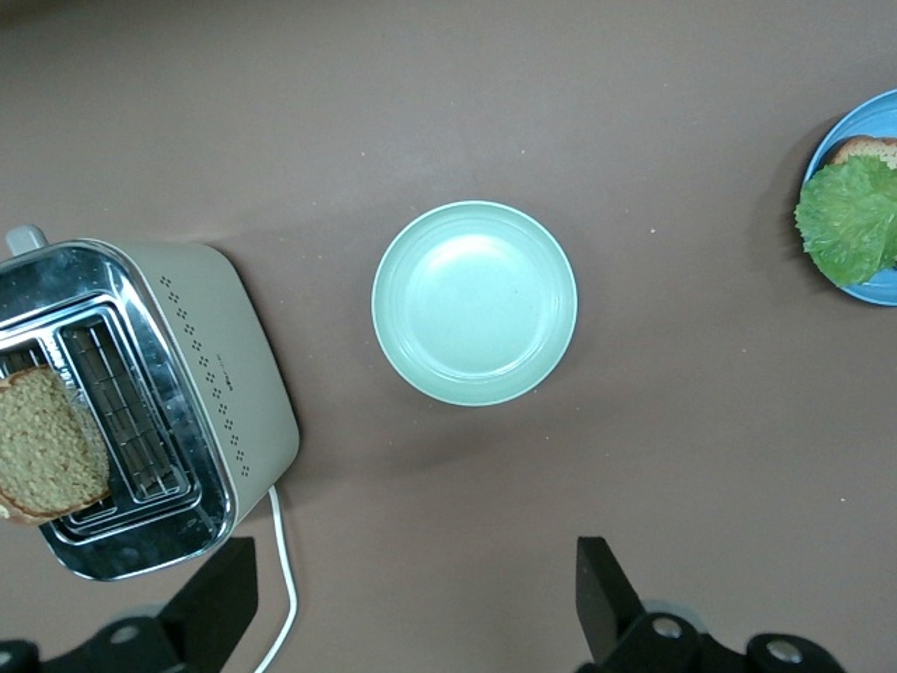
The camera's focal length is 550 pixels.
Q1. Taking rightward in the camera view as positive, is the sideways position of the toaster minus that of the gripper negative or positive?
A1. negative

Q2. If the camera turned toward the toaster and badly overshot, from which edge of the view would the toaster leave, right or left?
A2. right

